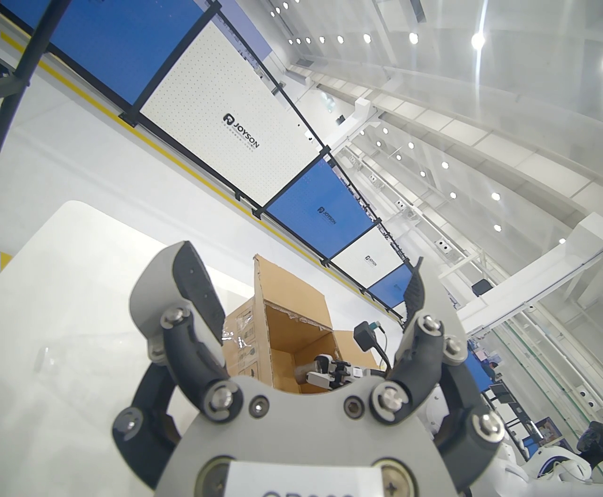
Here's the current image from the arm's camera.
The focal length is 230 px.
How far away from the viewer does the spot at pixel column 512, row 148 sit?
About 473.6 centimeters from the camera.
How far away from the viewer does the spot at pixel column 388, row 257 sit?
About 401.7 centimeters from the camera.
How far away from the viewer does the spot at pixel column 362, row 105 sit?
About 670.2 centimeters from the camera.
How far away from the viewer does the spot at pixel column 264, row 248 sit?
About 246.7 centimeters from the camera.
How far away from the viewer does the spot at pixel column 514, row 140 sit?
About 468.0 centimeters from the camera.
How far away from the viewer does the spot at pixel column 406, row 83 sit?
About 594.5 centimeters from the camera.
